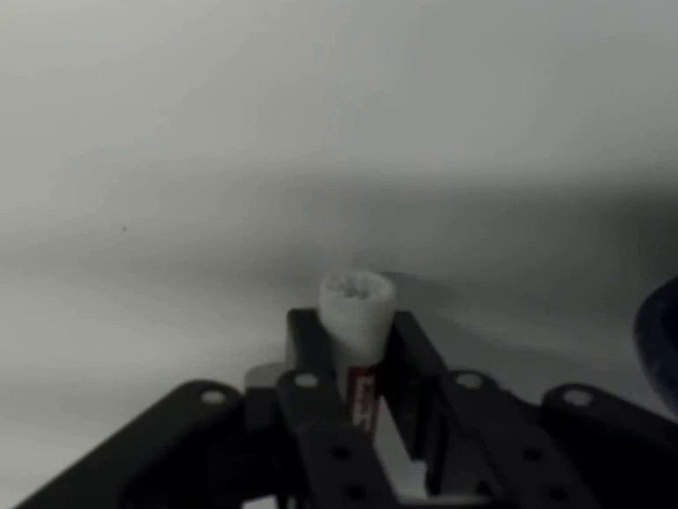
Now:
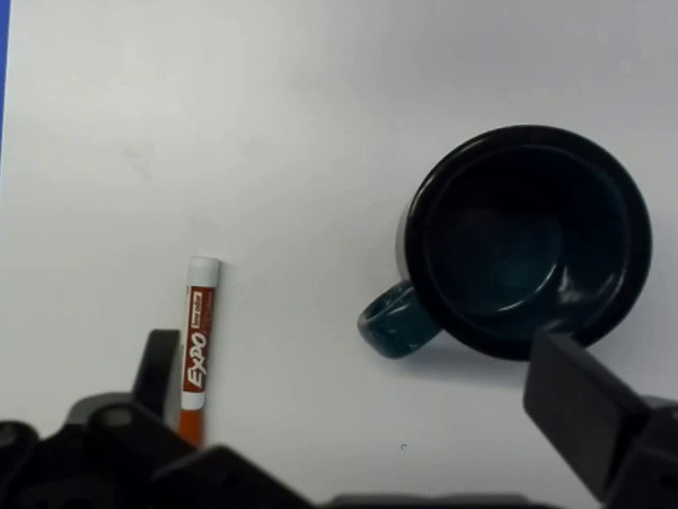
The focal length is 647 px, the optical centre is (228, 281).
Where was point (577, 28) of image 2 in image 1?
out of view
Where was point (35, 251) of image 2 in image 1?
out of view
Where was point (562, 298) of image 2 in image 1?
out of view
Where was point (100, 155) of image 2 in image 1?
out of view
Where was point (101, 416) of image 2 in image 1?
on the gripper
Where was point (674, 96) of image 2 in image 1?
out of view
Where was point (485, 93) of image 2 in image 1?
out of view
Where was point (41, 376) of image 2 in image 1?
out of view
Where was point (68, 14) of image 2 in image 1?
out of view
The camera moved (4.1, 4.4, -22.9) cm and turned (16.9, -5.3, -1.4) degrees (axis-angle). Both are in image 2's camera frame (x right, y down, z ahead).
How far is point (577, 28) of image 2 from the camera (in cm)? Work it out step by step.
Match in image 1: out of view, so can't triangulate
Depth by eye ≈ 35.6 cm
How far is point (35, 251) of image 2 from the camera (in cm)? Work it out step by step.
Match in image 1: out of view, so can't triangulate
Depth by eye ≈ 41.0 cm
